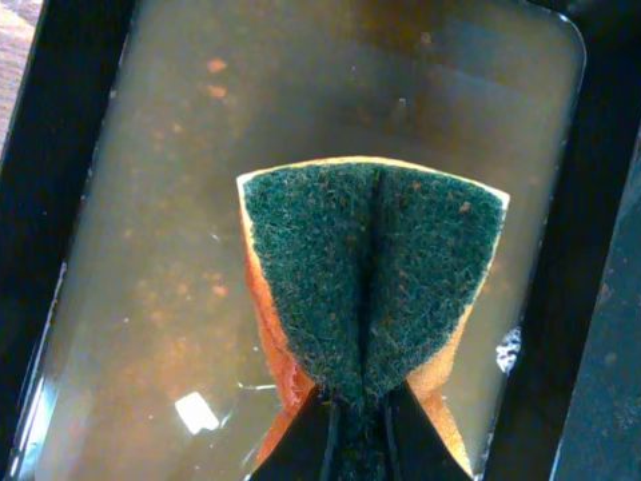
> Under 3.5 cm from the camera, the sponge at [370, 269]?
A) Yes B) No
B) No
> Relative to the camera, is point [383, 243] nearer than point [573, 259]?
A) No B) Yes
B) Yes
> Guess how far the pan at [10, 241] is from the lens.
A) 8.1 cm B) 22.6 cm C) 37.7 cm D) 13.5 cm
D) 13.5 cm
